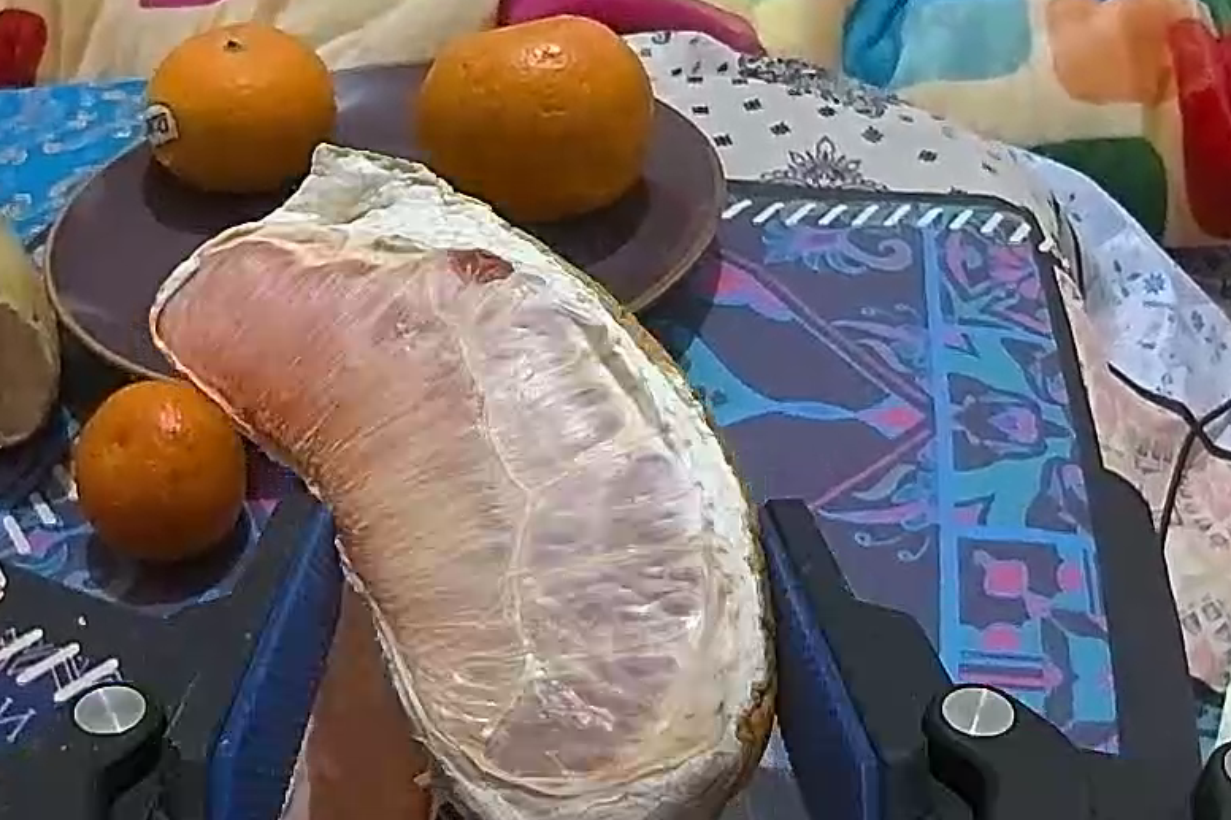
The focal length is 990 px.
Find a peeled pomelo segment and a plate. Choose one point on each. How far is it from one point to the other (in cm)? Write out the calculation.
Peeled pomelo segment: pixel (540, 511), depth ≈ 11.1 cm
Plate: pixel (134, 218), depth ≈ 29.2 cm
Difference across the image ≈ 13.5 cm
Depth difference = 29.2 - 11.1 = 18.1 cm
Distance = √(difference across the image² + depth difference²) = √(13.5² + 18.1²) = 22.6 cm
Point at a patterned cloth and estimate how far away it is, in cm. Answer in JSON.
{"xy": [1209, 10], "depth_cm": 52.6}
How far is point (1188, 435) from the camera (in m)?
0.387
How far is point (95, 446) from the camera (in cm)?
18.0
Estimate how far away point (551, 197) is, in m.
0.262
